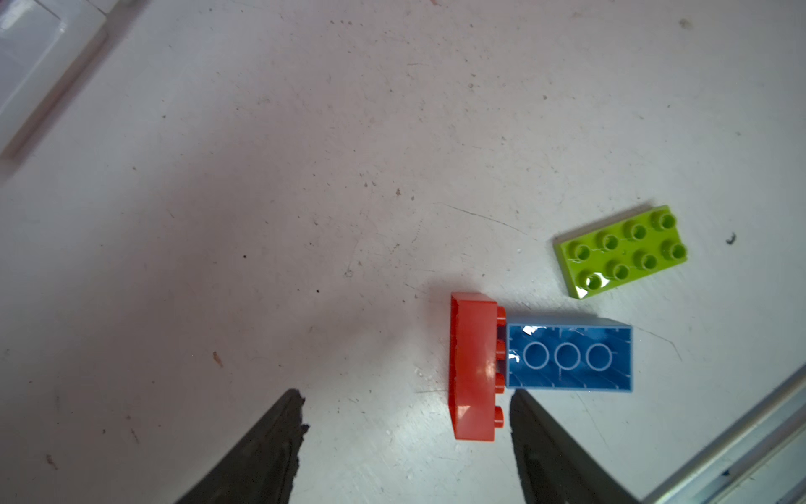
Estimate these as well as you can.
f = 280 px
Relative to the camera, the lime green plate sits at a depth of 15.7 centimeters.
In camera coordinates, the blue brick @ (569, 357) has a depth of 14.8 centimeters.
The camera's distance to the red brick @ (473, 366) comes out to 13.8 centimeters.
